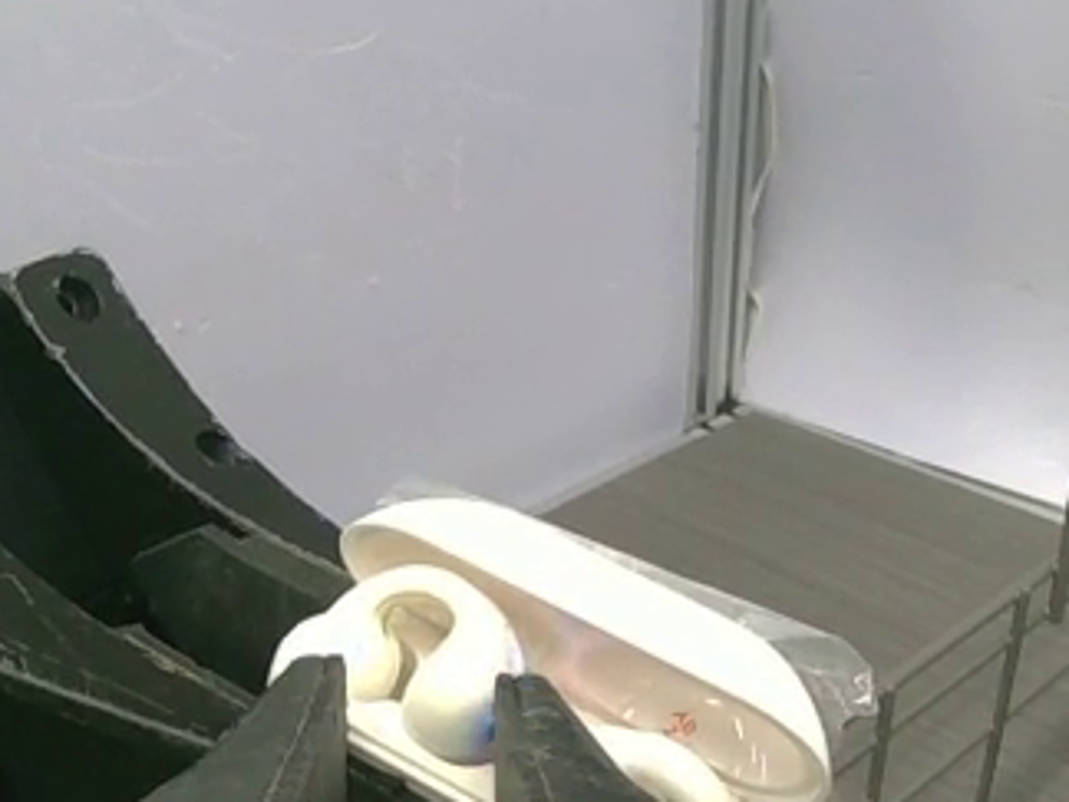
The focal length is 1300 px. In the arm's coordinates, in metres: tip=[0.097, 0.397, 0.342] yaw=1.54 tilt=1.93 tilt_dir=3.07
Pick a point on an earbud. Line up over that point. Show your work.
Earbud: pixel (423, 668)
Spot straight below the gripper: (409, 712)
Gap right in the picture ≈ 0.002 m
Gap up in the picture ≈ 0.004 m
Picture right, in the arm's axes = (cos(yaw), sin(yaw)) = (cos(1.54), sin(1.54)) = (0.031, 1.000)
Picture up, in the arm's axes = (-sin(yaw), cos(yaw)) = (-1.000, 0.031)
Move = gap right × picture right + gap up × picture up = 0.002 × (0.031, 1.000) + 0.004 × (-1.000, 0.031) = (-0.004, 0.002) m
Target = tip + move = (0.097, 0.397) + (-0.004, 0.002) = (0.093, 0.399) m
Distance to move = √((-0.004)² + 0.002²) = 0.004 m
Lined up to begin with (within 0.02 m)? 0.004 < 0.02, so yes
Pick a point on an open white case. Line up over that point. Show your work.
Open white case: pixel (602, 612)
Spot straight below the gripper: (409, 712)
Gap right in the picture ≈ 0.023 m
Gap up in the picture ≈ 0.007 m
Picture right, in the arm's axes = (cos(yaw), sin(yaw)) = (cos(1.54), sin(1.54)) = (0.031, 1.000)
Picture up, in the arm's axes = (-sin(yaw), cos(yaw)) = (-1.000, 0.031)
Move = gap right × picture right + gap up × picture up = 0.023 × (0.031, 1.000) + 0.007 × (-1.000, 0.031) = (-0.006, 0.023) m
Target = tip + move = (0.097, 0.397) + (-0.006, 0.023) = (0.091, 0.420) m
Distance to move = √((-0.006)² + 0.023²) = 0.024 m
Lined up to begin with (within 0.02 m)? 0.024 ≥ 0.02, so no
